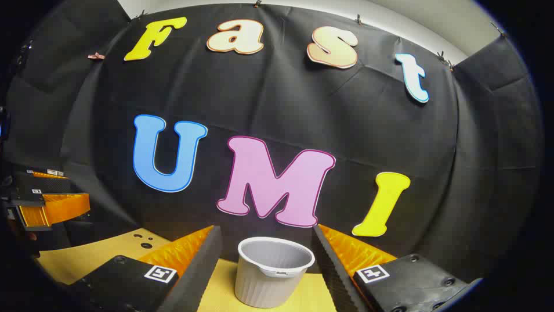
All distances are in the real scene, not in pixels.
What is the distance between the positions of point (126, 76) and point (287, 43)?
0.647m

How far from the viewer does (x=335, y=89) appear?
1.751 ft

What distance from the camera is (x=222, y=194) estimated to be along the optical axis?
22.84 inches

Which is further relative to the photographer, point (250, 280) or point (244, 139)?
point (244, 139)

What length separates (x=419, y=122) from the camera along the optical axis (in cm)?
54.4

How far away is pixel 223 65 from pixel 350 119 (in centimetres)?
45.9

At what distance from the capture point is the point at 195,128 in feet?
1.796

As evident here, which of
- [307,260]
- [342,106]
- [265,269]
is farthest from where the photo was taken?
[342,106]

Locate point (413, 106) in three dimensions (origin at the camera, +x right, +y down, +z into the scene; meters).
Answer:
(0.525, -0.202, 0.538)

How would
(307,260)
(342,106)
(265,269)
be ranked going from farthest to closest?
(342,106)
(307,260)
(265,269)

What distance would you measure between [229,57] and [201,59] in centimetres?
10.6

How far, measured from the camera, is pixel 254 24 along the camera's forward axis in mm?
511

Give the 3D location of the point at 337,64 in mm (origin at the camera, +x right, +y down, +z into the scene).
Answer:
(208, -340, 523)

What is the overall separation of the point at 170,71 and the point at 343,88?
609 mm

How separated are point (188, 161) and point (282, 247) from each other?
451mm

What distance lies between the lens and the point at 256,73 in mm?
528

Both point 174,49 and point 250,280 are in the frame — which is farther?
point 174,49

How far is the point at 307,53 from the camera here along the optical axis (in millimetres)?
520

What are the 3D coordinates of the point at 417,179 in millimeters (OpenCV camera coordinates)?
(552, 110, 568)

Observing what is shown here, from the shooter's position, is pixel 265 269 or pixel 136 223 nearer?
pixel 265 269

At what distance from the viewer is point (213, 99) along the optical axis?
1.763 feet

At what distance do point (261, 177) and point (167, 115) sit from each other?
0.402 meters

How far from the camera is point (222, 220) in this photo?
1.955 feet
